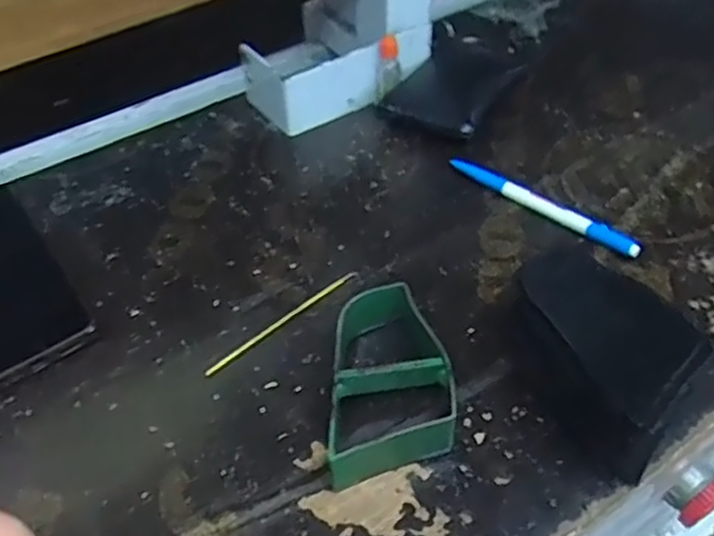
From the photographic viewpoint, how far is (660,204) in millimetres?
477

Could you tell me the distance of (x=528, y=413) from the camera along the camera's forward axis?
0.366m

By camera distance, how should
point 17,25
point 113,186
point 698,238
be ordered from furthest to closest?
1. point 17,25
2. point 113,186
3. point 698,238

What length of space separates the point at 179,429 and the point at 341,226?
17.0 centimetres

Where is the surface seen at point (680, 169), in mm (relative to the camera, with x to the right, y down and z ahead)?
(224, -68, 501)

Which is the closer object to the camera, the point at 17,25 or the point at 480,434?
the point at 480,434

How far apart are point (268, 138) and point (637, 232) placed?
0.268m

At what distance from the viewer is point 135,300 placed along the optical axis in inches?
16.96

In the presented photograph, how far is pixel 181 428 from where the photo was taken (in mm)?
369

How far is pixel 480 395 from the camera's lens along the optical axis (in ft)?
1.229

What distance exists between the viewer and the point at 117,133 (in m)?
0.550

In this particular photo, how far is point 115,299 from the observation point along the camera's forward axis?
43.1 centimetres

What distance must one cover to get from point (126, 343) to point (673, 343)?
286 mm

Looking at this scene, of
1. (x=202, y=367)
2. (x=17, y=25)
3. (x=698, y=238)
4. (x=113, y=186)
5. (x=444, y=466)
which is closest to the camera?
(x=444, y=466)

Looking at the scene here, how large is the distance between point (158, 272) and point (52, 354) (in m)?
0.079

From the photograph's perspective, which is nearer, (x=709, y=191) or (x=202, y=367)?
(x=202, y=367)

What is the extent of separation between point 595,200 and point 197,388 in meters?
0.282

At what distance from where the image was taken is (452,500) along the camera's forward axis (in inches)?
13.22

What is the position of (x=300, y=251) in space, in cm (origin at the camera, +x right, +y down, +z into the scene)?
(-3.5, -1.1, 45.6)

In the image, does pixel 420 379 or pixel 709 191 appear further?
pixel 709 191

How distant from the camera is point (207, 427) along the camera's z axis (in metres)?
0.369

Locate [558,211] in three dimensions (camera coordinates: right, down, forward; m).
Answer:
(0.127, -0.036, 0.456)

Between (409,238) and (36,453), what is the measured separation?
24.4 centimetres
